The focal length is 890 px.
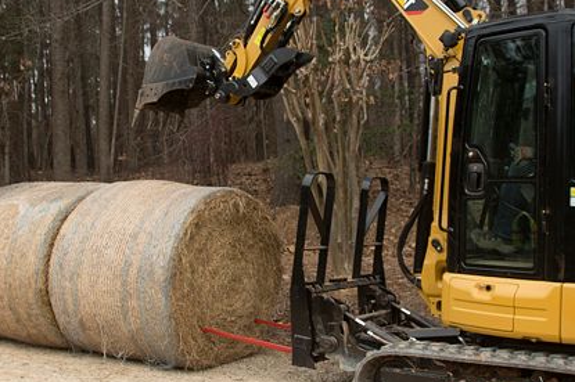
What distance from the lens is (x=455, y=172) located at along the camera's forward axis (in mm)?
5969

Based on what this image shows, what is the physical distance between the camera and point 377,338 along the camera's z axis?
633cm

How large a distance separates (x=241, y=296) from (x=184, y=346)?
79 cm

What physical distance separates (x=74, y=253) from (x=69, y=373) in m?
0.99

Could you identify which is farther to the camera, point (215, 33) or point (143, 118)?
point (143, 118)

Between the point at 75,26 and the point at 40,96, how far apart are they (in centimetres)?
680

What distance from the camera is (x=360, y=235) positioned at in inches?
279

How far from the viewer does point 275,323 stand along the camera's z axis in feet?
26.0

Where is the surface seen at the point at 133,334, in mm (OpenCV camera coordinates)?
(-1243, 1154, 7260)

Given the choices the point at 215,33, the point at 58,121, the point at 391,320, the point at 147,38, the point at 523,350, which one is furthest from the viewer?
the point at 147,38

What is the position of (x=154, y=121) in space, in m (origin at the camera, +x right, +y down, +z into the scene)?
(-3.89, -2.05, 25.95)

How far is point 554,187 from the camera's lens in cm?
554

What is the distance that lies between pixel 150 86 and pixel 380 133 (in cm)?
1216

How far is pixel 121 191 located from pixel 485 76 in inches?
139

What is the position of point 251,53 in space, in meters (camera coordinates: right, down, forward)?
(-0.30, -1.16, 7.42)

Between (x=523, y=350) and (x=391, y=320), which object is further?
(x=391, y=320)

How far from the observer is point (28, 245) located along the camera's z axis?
7.95 meters

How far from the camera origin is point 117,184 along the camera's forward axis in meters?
8.17

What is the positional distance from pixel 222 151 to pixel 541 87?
36.1 feet

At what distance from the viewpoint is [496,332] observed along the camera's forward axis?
572 centimetres

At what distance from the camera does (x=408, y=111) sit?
20.9 metres

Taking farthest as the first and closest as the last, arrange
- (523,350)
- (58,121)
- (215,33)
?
1. (215,33)
2. (58,121)
3. (523,350)

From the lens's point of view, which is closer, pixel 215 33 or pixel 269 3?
pixel 269 3
